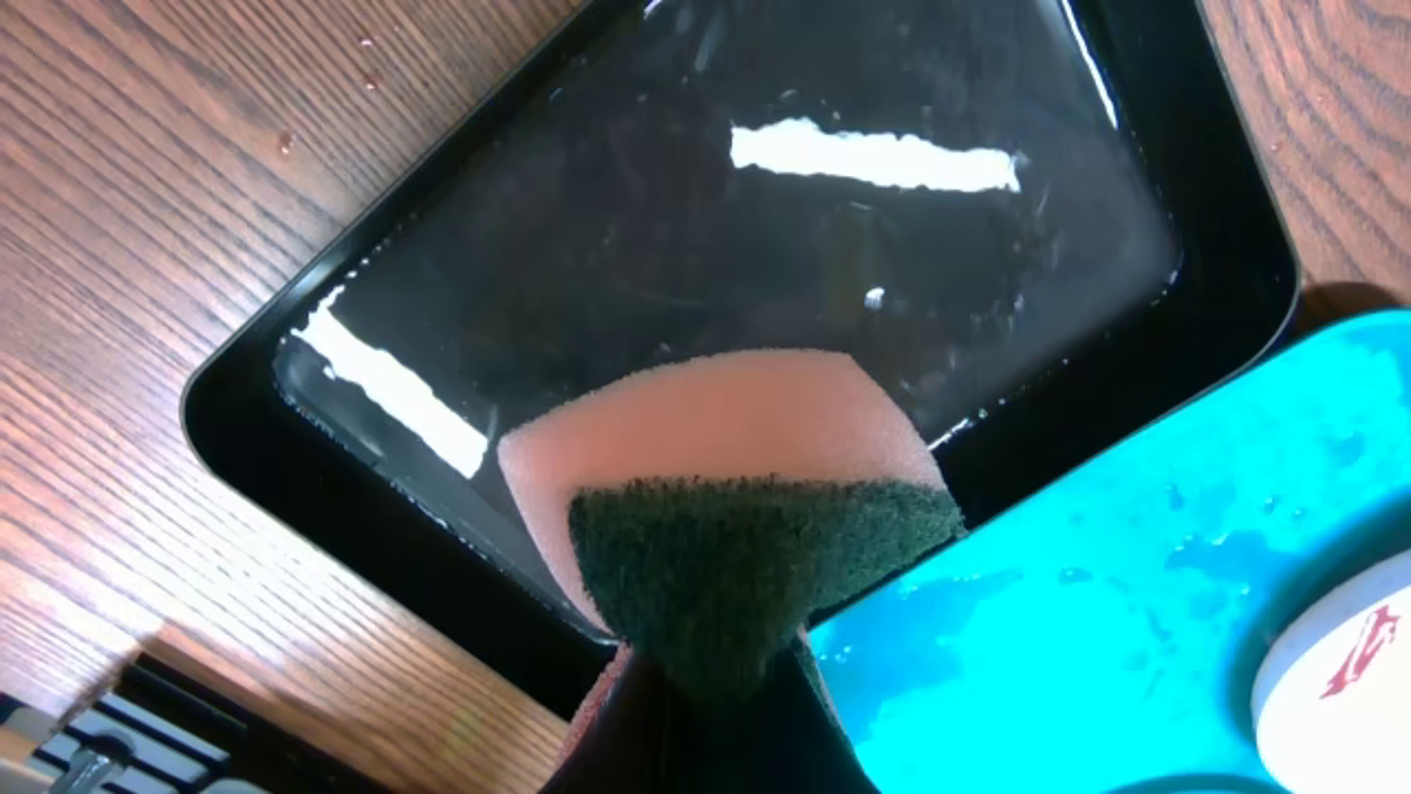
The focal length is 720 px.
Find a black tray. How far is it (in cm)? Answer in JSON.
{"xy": [1154, 338], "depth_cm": 23.1}
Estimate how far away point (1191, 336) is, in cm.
22.2
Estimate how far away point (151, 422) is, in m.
0.236
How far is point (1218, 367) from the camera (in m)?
0.209
